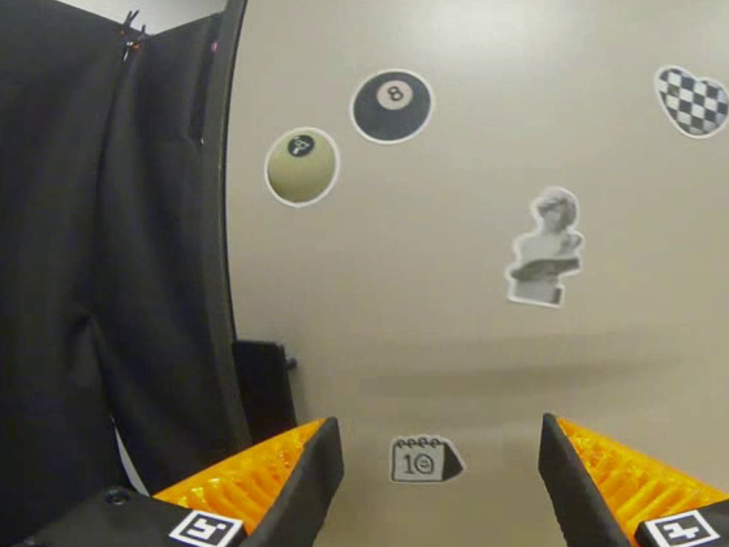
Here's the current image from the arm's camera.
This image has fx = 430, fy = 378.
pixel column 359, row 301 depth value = 23 centimetres
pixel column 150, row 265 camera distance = 110 centimetres
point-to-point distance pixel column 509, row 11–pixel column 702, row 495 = 27 centimetres
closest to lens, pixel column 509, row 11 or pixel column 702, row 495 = Pixel column 702, row 495
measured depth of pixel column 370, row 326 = 23 centimetres
